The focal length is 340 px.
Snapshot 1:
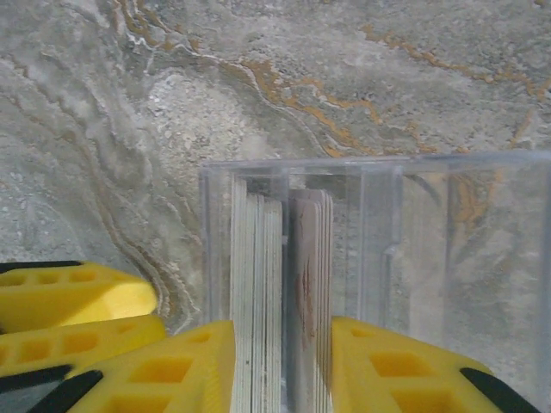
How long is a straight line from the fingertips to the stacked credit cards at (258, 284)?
approx. 1.5 cm
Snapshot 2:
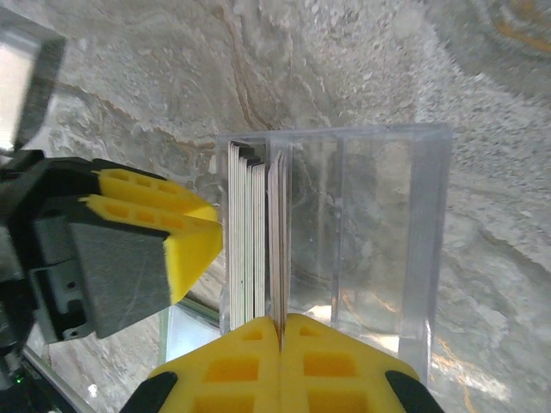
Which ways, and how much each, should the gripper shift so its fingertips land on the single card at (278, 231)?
left 0.0 cm, then up 2.6 cm, then forward 1.1 cm
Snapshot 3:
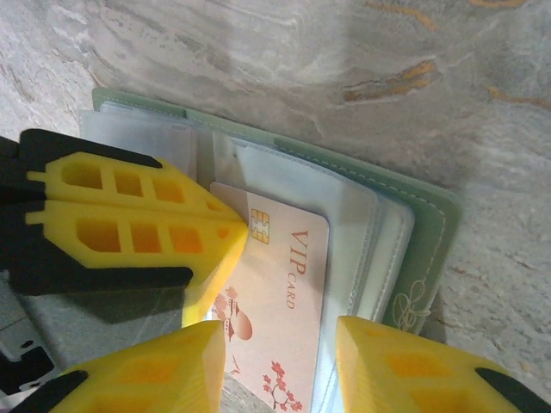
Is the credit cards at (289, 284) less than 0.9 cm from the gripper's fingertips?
no
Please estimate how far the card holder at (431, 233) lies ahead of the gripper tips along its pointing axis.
approx. 0.7 cm
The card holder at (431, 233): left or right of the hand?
right
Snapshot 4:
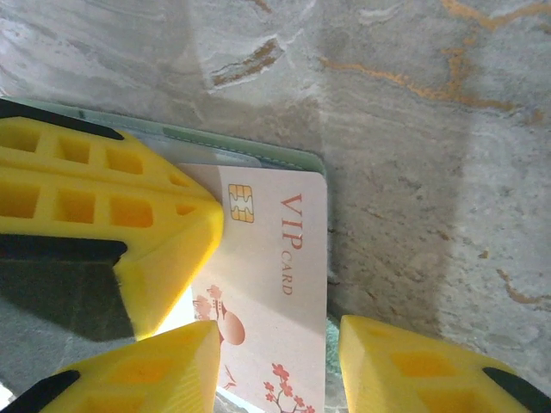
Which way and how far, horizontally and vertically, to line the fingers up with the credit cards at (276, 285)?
left 0.1 cm, then up 0.5 cm
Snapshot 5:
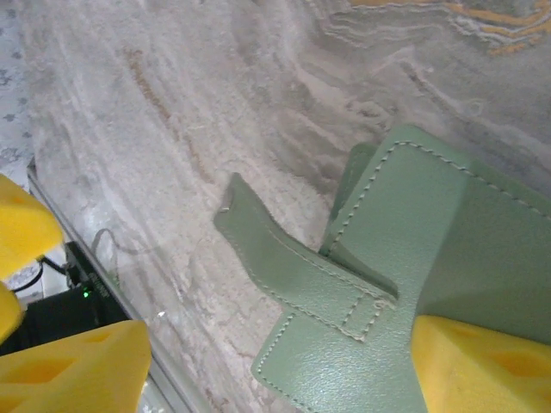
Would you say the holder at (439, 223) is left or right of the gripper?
right
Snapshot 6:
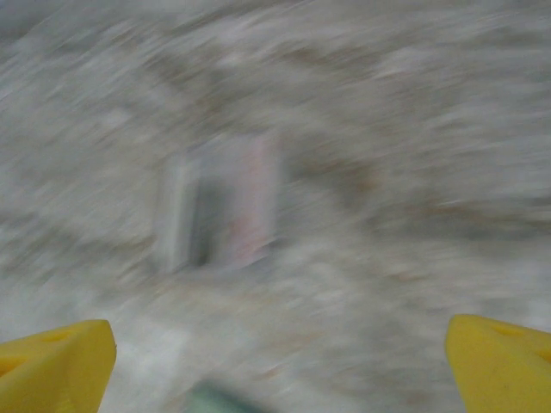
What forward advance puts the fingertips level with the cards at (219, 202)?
approx. 21.4 cm
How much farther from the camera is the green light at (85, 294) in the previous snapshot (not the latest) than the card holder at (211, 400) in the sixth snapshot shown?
10.0 cm
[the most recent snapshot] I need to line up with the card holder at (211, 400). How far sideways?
left 5.0 cm
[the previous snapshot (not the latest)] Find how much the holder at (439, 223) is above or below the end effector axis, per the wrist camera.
up 3.3 cm
